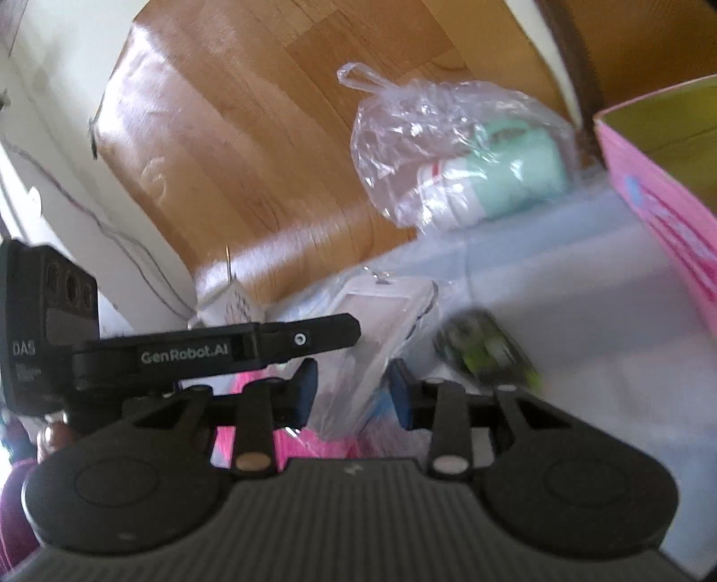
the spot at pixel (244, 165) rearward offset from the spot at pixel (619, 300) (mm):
340
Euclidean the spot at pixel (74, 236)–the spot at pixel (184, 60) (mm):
523
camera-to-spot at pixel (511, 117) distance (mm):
266
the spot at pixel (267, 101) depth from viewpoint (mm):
417
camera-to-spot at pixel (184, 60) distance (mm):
376
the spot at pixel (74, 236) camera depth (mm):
598
